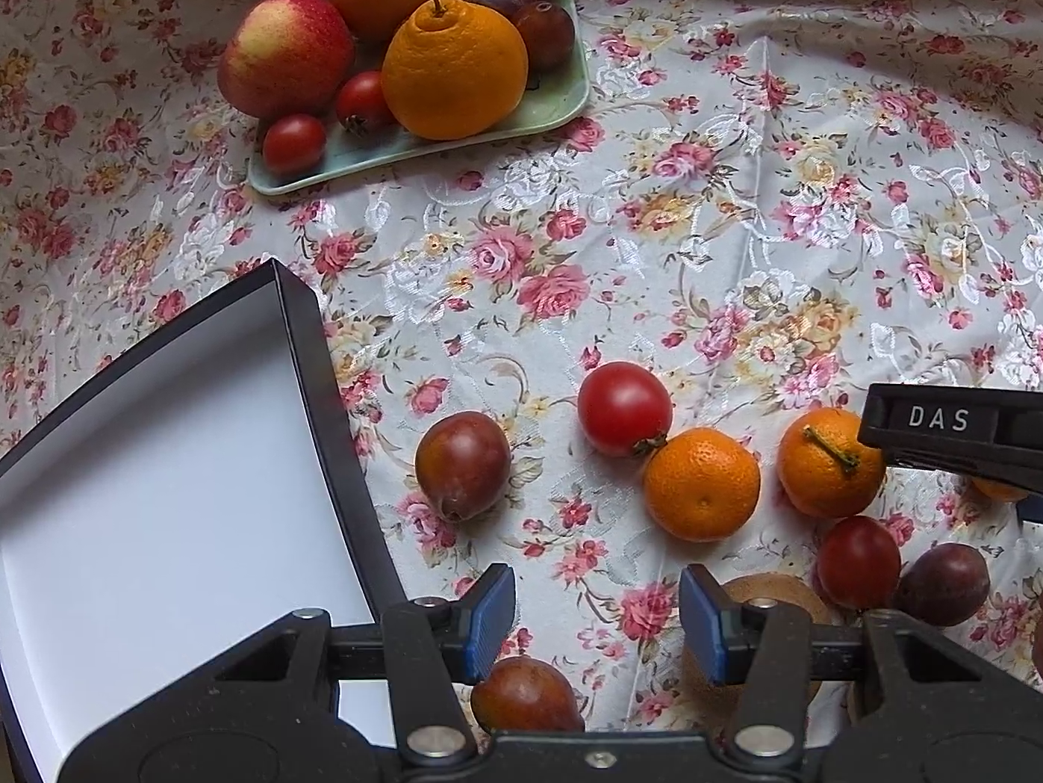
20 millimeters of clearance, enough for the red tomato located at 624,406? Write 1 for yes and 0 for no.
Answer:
0
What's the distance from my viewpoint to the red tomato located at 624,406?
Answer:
By my estimate, the red tomato located at 624,406 is 189 millimeters from the camera.
